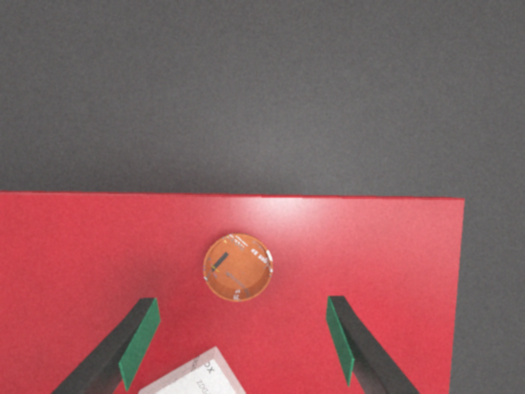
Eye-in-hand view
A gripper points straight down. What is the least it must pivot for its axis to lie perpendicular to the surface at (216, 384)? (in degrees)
0

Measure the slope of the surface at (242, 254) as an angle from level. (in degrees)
0

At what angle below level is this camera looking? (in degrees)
84

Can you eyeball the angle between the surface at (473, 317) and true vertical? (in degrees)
90

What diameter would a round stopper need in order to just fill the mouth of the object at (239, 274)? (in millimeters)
64

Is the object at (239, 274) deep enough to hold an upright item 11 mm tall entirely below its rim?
Yes

